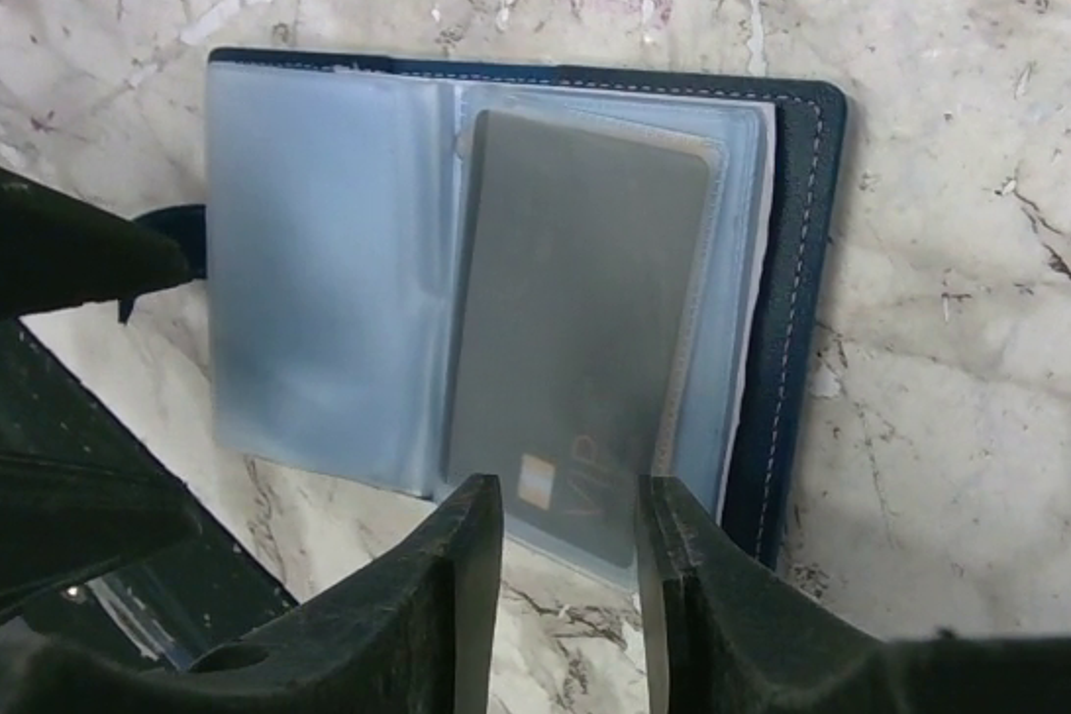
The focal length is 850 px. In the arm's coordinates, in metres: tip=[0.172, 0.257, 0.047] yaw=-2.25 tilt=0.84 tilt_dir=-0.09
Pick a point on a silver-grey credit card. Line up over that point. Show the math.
Silver-grey credit card: at (589, 195)
Going straight down, the gripper lands at: (642, 454)
Gap right in the picture ≈ -0.012 m
Gap up in the picture ≈ 0.051 m
Picture right, in the arm's axes = (cos(yaw), sin(yaw)) = (cos(-2.25), sin(-2.25)) = (-0.628, -0.778)
Picture up, in the arm's axes = (-sin(yaw), cos(yaw)) = (0.778, -0.628)
Move = gap right × picture right + gap up × picture up = -0.012 × (-0.628, -0.778) + 0.051 × (0.778, -0.628) = (0.047, -0.023) m
New position = tip + move = (0.172, 0.257) + (0.047, -0.023) = (0.219, 0.234) m
Distance to move = √(0.047² + (-0.023)²) = 0.052 m
Lined up before the move (within 0.02 m)? 0.052 ≥ 0.02, so no
